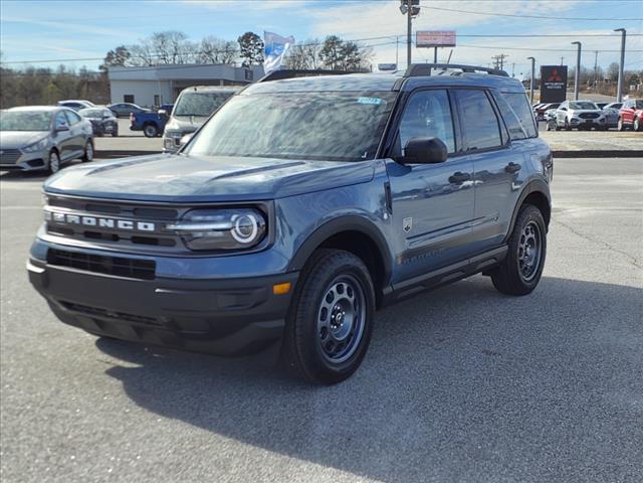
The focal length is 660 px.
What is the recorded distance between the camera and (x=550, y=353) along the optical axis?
4.52 meters

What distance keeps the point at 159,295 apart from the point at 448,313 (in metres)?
2.88

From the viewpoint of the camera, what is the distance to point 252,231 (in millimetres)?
3381

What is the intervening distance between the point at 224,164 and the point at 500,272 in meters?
2.85

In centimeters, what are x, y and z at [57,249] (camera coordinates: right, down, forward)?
(-149, 4, 372)

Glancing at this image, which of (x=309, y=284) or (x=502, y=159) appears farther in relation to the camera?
(x=502, y=159)

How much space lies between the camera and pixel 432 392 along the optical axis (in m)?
3.86

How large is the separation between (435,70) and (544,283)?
2.48m

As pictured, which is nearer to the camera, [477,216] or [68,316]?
[68,316]

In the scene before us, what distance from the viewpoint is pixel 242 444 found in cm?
328

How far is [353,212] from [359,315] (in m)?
0.66

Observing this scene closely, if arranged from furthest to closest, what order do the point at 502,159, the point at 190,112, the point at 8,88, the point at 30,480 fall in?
the point at 8,88, the point at 190,112, the point at 502,159, the point at 30,480

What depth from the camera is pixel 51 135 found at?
15438 millimetres

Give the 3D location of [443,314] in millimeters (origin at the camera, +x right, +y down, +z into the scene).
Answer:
(1009, 602, 5457)

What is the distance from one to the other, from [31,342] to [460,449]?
311cm

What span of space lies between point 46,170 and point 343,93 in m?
13.0

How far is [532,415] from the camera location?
3.59m

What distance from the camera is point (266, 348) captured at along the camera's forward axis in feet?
11.7

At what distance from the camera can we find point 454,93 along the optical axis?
5125 mm

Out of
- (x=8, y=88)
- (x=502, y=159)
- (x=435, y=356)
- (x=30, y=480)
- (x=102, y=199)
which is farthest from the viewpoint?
(x=8, y=88)

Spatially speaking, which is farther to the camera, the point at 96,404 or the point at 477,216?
the point at 477,216

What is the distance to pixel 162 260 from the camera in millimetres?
3359

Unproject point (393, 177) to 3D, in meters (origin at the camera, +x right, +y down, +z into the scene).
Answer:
(0.46, -0.41, 4.27)
